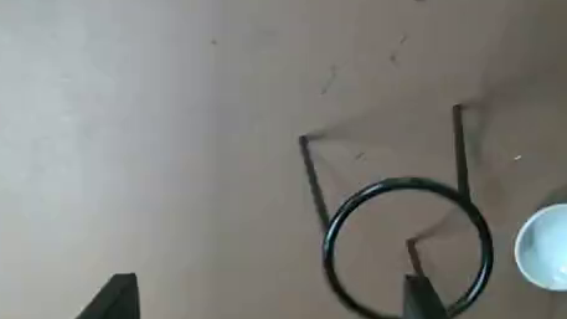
Q: Compared with the jaws, is the crucible at (565, 246) on the left or the right? Reply in plain English.
A: Right.
Q: Work out how far the tripod at (407, 248) is from the camera's viewpoint. Reply in plain English.
A: It's 36.4 centimeters away.
Q: My fingers vs the tripod at (407, 248): how far apart, left to right? Reply in plain English.
A: My estimate is 8.9 centimeters right.
